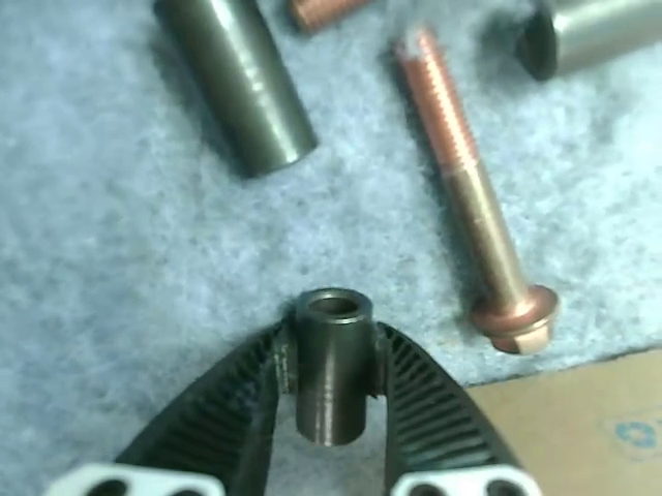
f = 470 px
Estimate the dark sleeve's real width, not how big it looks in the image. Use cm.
1.8 centimetres
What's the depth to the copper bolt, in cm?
9.8 centimetres
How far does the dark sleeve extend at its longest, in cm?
3.6 centimetres
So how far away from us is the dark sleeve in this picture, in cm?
10.2 centimetres
